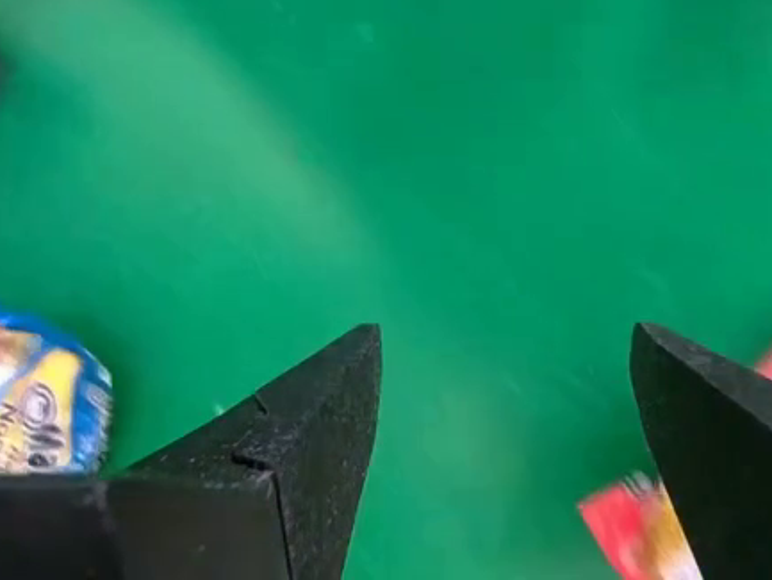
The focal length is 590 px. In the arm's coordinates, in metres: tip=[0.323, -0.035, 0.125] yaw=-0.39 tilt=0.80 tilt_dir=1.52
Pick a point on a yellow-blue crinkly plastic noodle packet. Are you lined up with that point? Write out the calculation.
Yellow-blue crinkly plastic noodle packet: pixel (8, 395)
Where the gripper would land if lowered vertically: (604, 425)
Offset right in the image: about -0.262 m
Offset up in the image: about 0.018 m
Image right, in the arm's axes = (cos(yaw), sin(yaw)) = (cos(-0.39), sin(-0.39)) = (0.925, -0.380)
Image up, in the arm's axes = (-sin(yaw), cos(yaw)) = (0.380, 0.925)
Move = offset right * image right + offset up * image up = -0.262 * (0.925, -0.380) + 0.018 * (0.380, 0.925) = (-0.236, 0.116) m
Goal = tip + move = (0.323, -0.035) + (-0.236, 0.116) = (0.087, 0.081) m
Distance to move = sqrt((-0.236)^2 + 0.116^2) = 0.263 m
Lined up (within 0.02 m)? 0.263 >= 0.02, so no
